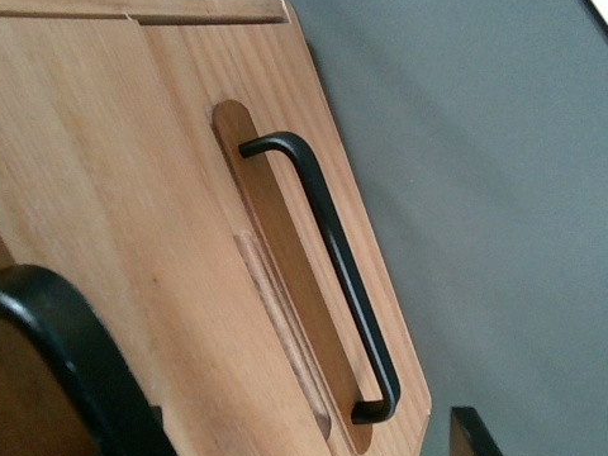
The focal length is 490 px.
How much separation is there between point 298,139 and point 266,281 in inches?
2.59

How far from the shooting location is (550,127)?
0.975 feet

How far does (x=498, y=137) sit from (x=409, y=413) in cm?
20.8

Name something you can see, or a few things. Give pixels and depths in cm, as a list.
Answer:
- top drawer (10,146): 13.7 cm

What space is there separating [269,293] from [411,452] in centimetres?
19.8

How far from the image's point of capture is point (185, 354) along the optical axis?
0.173 metres

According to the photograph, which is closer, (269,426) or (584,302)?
(269,426)

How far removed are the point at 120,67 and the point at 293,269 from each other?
0.388ft

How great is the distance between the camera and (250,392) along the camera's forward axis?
19.9 cm

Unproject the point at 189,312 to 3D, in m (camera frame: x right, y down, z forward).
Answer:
(-0.042, 0.031, 0.180)

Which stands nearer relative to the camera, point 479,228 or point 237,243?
point 237,243

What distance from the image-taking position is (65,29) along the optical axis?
0.161m

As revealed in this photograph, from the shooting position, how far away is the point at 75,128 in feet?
0.512

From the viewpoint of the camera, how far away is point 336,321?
0.275 meters

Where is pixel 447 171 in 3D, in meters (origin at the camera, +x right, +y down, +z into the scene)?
(0.100, -0.039, 0.334)

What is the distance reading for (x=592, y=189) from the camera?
29.9 centimetres

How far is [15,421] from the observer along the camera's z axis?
4.72 inches

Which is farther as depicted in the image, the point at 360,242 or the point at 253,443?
the point at 360,242
